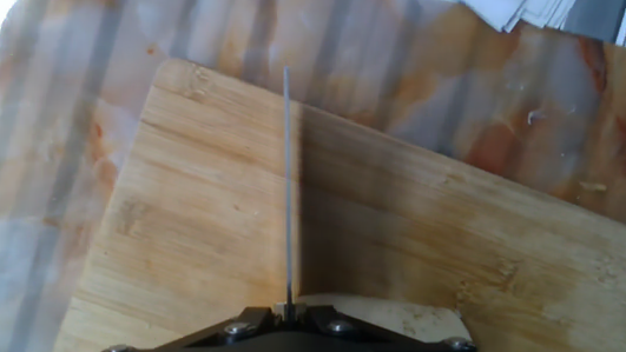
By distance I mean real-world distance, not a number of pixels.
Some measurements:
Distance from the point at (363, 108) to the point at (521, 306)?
Straight-line distance, the point at (521, 306) to the point at (363, 108): 0.138 metres.
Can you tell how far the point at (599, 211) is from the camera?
The point at (599, 211) lies at roughly 0.311 metres from the camera.
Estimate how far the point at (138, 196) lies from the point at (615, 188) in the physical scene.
The distance separating the point at (615, 188) and the point at (138, 196) is roughly 0.267 metres.
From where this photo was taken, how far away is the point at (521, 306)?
Seen from the camera, the point at (521, 306) lies at a depth of 0.295 metres.
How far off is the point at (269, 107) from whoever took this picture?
The point at (269, 107) lies at roughly 0.280 metres from the camera.
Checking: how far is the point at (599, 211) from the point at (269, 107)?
The distance separating the point at (599, 211) and the point at (269, 107) is roughly 0.198 metres.
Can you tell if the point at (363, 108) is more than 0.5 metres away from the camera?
No.
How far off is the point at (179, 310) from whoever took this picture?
From the look of it, the point at (179, 310) is 0.283 metres from the camera.
